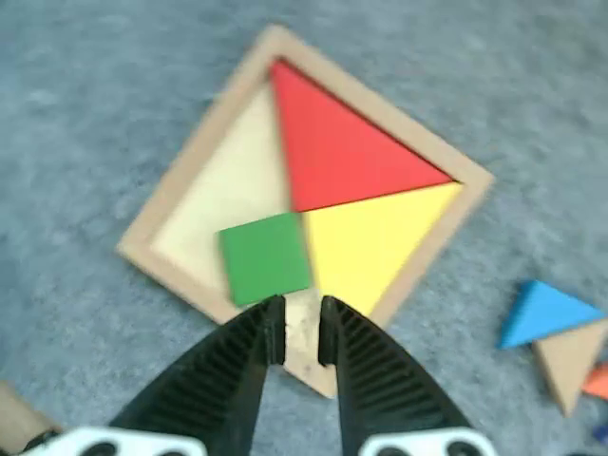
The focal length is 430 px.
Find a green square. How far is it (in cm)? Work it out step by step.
Pixel: (267, 257)
Endpoints: (224, 270), (306, 247)
Size in pixels = sqrt((306 - 224)^2 + (270 - 247)^2) = 85 px
Real size: about 3.7 cm
Distance from the camera = focal length * real size / size in pixels = 430 * 3.7 / 85 = 18.7 cm
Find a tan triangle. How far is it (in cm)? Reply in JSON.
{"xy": [570, 359], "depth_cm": 18.2}
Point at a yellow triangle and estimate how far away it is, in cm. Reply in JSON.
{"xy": [375, 251], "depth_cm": 18.6}
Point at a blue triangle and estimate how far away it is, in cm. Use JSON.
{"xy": [543, 308], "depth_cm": 18.3}
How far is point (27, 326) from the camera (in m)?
0.20
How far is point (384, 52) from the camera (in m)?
0.19
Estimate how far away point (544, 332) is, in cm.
18.3
